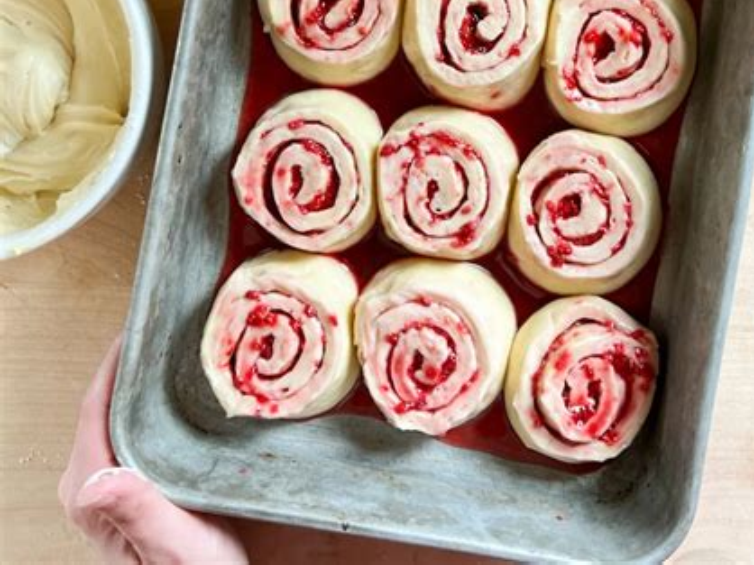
Q1. Find the depth of the round roll located at (433, 342). Use mm.
A1. ~782 millimeters

Q2. How far is the spot at pixel (314, 224) from where the picture was taken? Use mm.
A2. ~791 millimeters

Q3. Quick one: depth of the spot at pixel (31, 327)? Use mm.
A3. ~838 millimeters

Q4. is the camera less than 410 millimeters away from the spot at pixel (179, 334)
(Y/N)
A4. N

